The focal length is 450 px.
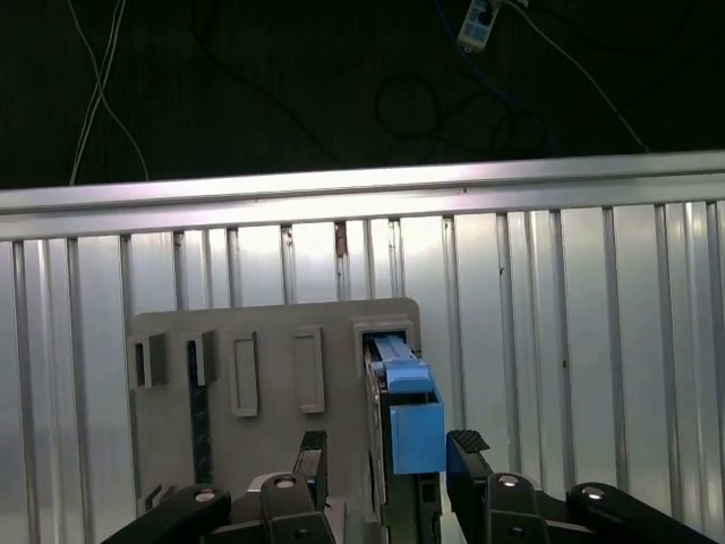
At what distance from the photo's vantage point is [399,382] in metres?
0.167

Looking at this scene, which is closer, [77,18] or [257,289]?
[257,289]

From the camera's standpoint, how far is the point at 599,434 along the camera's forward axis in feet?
1.082

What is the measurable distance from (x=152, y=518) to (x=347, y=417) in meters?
0.233

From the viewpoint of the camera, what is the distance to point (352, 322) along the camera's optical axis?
1.054 ft

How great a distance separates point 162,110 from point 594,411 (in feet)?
3.937

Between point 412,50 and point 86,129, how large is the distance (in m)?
0.873

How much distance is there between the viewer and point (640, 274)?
1.087ft

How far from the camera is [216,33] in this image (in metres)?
1.157

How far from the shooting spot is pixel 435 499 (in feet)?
0.578

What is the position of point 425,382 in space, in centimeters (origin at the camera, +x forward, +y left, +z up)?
(16.7, -2.4, -3.9)

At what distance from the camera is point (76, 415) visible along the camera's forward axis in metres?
0.328

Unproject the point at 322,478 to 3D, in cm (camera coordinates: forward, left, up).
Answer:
(13.4, 1.1, -6.0)

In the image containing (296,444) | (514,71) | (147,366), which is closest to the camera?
(147,366)

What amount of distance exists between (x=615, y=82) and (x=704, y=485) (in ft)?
3.725

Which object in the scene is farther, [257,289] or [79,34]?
[79,34]

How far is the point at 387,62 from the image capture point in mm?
1152

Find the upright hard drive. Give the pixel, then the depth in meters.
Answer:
[412, 424], 0.171 meters
